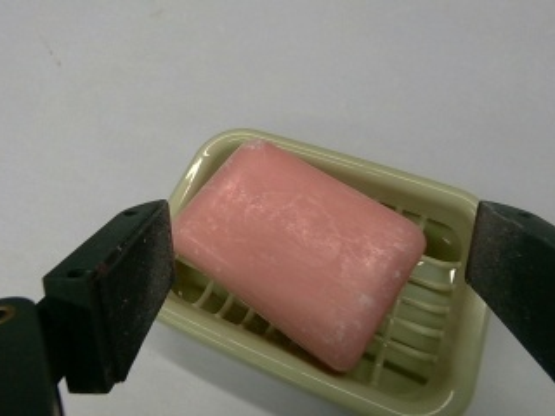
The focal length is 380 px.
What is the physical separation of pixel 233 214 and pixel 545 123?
0.528ft

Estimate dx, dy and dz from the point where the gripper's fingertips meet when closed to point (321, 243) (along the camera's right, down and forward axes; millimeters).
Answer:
(2, 5, 9)

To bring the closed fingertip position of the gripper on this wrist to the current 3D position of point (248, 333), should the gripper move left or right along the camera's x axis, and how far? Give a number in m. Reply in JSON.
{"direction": "left", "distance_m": 0.022}

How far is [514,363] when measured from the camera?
5.42 inches

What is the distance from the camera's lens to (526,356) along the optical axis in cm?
13.8

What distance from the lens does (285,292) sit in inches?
4.60

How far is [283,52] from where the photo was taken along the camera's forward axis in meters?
0.223

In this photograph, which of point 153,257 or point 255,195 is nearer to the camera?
point 153,257

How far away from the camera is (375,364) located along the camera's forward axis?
0.124 meters

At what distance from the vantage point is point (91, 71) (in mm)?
236

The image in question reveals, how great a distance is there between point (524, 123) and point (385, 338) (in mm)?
131

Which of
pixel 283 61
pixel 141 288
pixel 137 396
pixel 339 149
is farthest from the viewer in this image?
pixel 283 61

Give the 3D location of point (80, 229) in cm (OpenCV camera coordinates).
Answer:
(-9.6, 1.1, 18.7)

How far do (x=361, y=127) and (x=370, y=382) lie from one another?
0.404 ft

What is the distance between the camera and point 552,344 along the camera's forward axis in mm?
70

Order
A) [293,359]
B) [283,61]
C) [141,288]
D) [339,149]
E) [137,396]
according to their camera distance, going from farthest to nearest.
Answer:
1. [283,61]
2. [339,149]
3. [137,396]
4. [293,359]
5. [141,288]

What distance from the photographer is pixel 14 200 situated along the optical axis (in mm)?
200

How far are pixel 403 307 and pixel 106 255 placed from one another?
10.6 cm

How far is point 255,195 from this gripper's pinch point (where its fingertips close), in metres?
0.029

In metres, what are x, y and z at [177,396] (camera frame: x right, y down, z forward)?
(-0.039, 0.074, 0.149)

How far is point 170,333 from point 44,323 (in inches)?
3.94

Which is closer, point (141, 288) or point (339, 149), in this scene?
point (141, 288)

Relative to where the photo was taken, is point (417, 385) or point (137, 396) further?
point (137, 396)

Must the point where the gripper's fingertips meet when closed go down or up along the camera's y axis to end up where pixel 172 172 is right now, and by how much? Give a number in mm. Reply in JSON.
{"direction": "up", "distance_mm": 25}

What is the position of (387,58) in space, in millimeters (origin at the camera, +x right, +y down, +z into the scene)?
(62, -85, 211)

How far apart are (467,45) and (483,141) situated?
6.5 cm

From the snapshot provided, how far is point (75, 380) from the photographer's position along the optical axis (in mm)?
68
